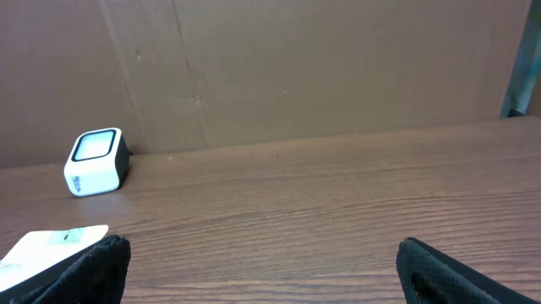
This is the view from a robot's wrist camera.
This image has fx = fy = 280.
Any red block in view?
nope

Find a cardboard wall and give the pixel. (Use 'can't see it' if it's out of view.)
(x=338, y=67)

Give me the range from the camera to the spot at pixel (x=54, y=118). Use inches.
25.1 in

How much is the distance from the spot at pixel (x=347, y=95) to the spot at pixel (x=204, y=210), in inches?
15.2 in

